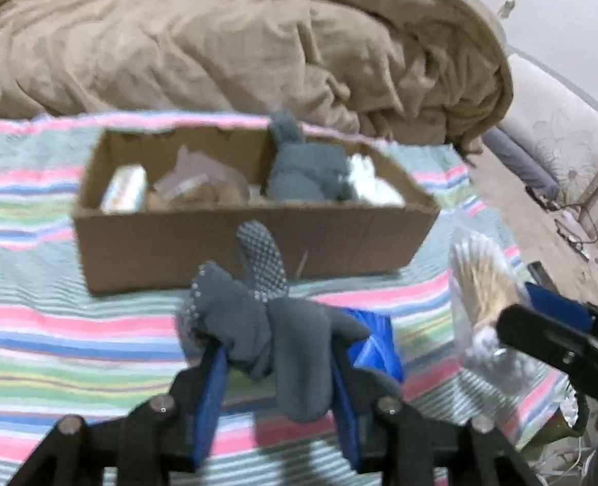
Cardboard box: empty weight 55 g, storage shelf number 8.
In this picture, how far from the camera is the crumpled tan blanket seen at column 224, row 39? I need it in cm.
34.2
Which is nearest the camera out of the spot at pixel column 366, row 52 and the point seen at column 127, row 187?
point seen at column 127, row 187
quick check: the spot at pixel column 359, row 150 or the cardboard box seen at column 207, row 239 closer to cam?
cardboard box seen at column 207, row 239
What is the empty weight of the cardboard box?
The cardboard box weighs 55 g when empty.
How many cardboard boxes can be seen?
Just one
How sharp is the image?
It is somewhat soft and blurry, with little fine detail.
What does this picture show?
A black and blue gripper holds a grey soft item in front of an open cardboard box of assorted things on a striped cloth, with a crumpled tan blanket behind.
